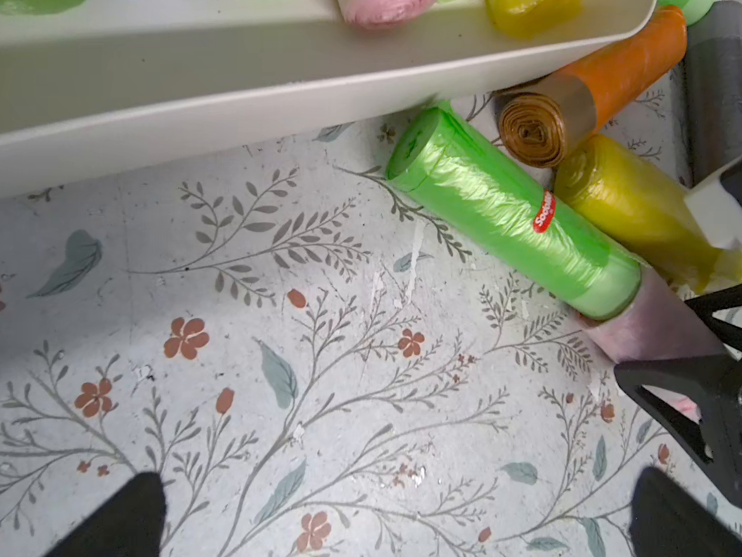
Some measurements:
If the grey roll at [719, 90] were pushed directly away from the centre of the photo, which way would it move in the image, right or left?
(a) left (b) right
(b)
If I nudge the orange roll at [595, 90] horizontally to increase its separation from the gripper, does it move right or left?
(a) left (b) right
(b)
Looking through the camera, which side of the yellow roll at [639, 213] does the green roll at [509, 222] sit on, left or right?
(a) left (b) right
(a)
Which way would a fan aimed from the grey roll at [719, 90] at the orange roll at [595, 90] push the air, left or right as seen by the camera?
(a) left (b) right
(a)
A tool is carried from the green roll at [509, 222] straight over to the yellow roll at [639, 213]. Does it head right or left in the picture?
(a) right (b) left
(a)
